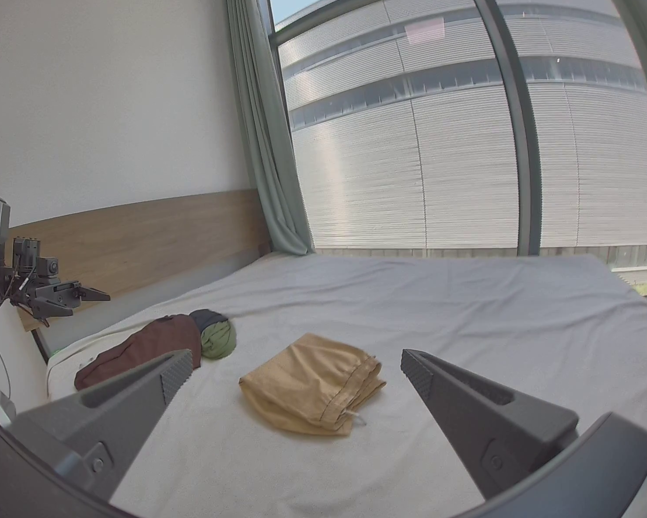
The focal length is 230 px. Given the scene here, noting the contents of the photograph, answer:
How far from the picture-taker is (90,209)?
64.1 cm

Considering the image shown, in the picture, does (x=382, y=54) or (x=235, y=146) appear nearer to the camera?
(x=382, y=54)

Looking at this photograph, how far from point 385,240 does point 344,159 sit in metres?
0.557

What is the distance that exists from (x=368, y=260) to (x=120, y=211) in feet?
4.146

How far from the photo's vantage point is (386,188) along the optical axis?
128.6cm

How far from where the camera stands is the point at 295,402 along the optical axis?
1.247ft

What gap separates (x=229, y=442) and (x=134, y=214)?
1001 mm

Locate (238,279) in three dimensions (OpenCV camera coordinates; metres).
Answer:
(-0.444, 0.110, 1.137)

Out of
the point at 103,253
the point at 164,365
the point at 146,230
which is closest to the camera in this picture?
the point at 164,365

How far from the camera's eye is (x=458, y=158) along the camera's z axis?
108.3cm

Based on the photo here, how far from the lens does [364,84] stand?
1136 mm

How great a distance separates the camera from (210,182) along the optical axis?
121.0cm

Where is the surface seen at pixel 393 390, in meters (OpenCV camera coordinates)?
(0.146, 0.266, 0.425)

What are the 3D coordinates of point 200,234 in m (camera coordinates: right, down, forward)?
(-0.677, -0.128, 1.130)

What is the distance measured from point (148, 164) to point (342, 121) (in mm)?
1141

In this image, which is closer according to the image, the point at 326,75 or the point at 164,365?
the point at 164,365

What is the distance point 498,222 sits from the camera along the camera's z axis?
1.089 metres

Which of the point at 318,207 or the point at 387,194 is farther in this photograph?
the point at 318,207

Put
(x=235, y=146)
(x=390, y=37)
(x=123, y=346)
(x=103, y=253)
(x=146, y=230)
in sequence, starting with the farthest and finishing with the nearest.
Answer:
(x=235, y=146) > (x=390, y=37) > (x=146, y=230) > (x=103, y=253) > (x=123, y=346)

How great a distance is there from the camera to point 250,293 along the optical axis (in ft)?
3.126

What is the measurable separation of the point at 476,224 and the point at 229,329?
130.8 centimetres

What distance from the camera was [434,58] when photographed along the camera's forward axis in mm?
935

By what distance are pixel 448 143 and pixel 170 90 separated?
160.6 cm
